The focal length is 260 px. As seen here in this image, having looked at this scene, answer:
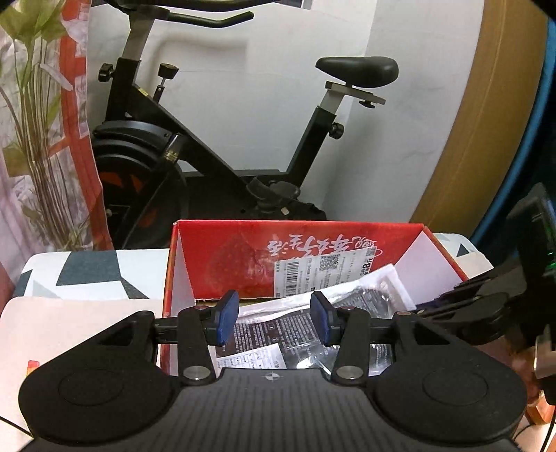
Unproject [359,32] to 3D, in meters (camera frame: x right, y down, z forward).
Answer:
(0.340, -0.808, 0.765)

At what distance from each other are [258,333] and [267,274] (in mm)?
68

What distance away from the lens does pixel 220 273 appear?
280 mm

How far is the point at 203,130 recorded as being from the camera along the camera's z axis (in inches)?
36.27

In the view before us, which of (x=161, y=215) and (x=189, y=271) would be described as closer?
(x=189, y=271)

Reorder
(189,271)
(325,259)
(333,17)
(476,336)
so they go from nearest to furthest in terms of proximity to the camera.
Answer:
(476,336) → (189,271) → (325,259) → (333,17)

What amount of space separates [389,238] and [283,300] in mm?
153

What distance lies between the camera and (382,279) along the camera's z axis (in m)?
0.300

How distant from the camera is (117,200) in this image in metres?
0.701

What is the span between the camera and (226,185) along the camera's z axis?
0.798m

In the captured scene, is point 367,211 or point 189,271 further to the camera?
point 367,211

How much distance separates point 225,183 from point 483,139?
0.767 meters

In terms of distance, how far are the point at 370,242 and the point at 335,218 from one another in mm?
909

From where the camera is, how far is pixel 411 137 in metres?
0.683

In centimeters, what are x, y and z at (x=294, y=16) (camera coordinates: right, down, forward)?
(7.6, -79.7, 70.0)

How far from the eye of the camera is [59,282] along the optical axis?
27.9 cm

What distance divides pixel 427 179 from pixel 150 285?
721mm

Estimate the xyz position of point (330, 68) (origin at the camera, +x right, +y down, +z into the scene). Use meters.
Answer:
(0.160, -0.470, 0.614)

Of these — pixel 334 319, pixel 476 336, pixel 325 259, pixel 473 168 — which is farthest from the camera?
pixel 473 168

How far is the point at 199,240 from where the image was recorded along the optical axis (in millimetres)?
247

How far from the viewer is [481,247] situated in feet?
2.430

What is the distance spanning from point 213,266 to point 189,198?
594 mm

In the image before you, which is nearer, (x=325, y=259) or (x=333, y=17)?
(x=325, y=259)
